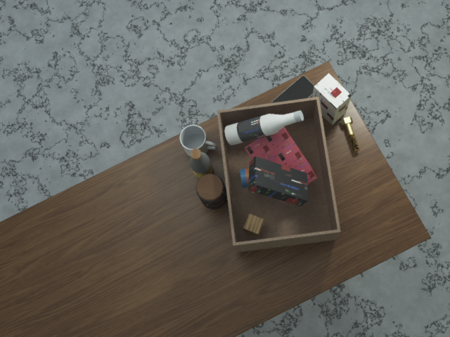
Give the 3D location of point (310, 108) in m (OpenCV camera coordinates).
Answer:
(0.258, -0.182, 1.952)

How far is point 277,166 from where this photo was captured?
5.981ft

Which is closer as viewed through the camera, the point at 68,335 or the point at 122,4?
the point at 68,335

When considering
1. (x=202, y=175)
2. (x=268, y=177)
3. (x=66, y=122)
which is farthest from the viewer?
(x=66, y=122)

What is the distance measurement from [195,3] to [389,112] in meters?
0.99

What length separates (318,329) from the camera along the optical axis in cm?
253.5

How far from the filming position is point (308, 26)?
9.328ft

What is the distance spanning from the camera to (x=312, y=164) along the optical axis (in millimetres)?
2005

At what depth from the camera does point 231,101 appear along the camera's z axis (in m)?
2.79

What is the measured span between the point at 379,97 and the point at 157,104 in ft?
3.13

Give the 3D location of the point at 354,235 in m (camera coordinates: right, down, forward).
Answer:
(0.389, 0.202, 1.947)

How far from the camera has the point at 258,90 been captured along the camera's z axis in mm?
2791

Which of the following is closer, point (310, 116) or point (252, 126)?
point (252, 126)

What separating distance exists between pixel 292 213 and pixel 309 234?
19.3 centimetres

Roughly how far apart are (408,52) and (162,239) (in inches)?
57.01

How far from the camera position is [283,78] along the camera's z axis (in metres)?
2.79

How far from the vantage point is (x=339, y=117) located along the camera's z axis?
6.633 ft
